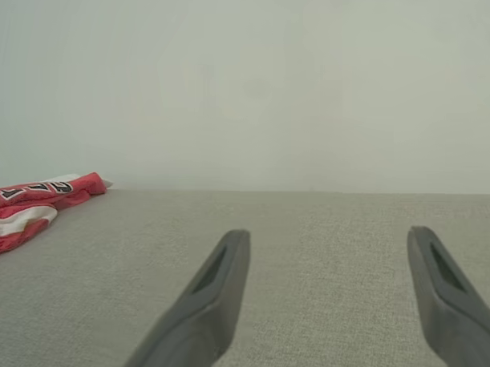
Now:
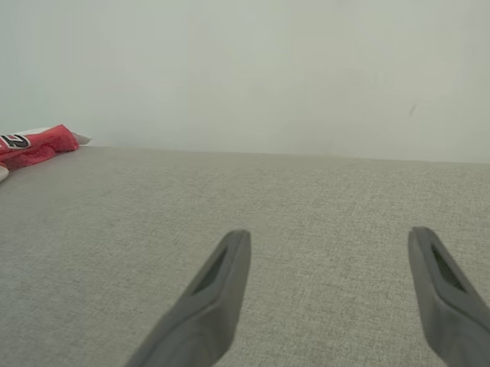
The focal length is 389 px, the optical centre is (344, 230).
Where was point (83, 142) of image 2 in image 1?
[108, 186]
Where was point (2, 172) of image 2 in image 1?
[53, 212]
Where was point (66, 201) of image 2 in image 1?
[115, 233]
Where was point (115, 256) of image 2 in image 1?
[167, 269]
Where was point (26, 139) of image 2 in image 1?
[69, 184]
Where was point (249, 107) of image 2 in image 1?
[248, 153]
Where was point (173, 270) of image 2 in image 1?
hidden
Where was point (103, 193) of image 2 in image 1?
[145, 226]
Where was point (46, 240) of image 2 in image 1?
[111, 261]
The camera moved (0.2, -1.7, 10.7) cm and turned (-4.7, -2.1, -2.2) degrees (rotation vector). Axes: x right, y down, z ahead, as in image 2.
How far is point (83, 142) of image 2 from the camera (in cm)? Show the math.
Same point in image 1: (108, 186)
Lens distortion: too large to triangulate
Depth ≈ 54.9 cm
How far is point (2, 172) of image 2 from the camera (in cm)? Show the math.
Same point in image 1: (53, 212)
Lens distortion: too large to triangulate
Depth ≈ 39.1 cm
